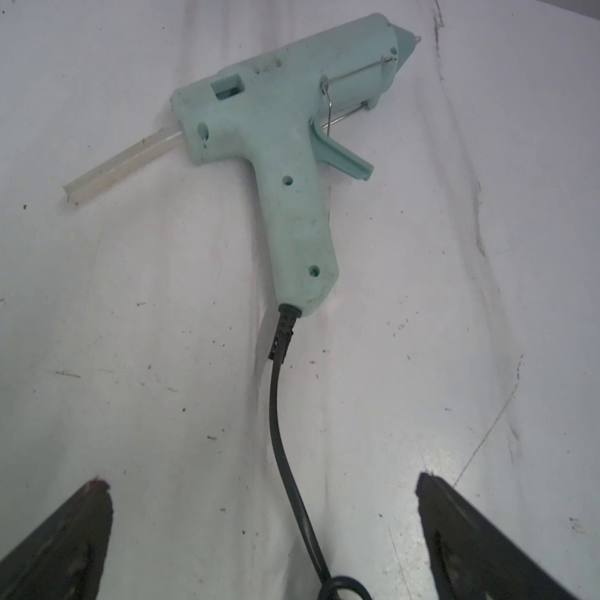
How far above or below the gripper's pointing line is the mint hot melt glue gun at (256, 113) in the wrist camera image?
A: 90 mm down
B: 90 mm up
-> B
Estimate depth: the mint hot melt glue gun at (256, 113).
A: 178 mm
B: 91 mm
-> A
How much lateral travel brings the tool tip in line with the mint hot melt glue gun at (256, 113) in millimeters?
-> 3 mm to the right
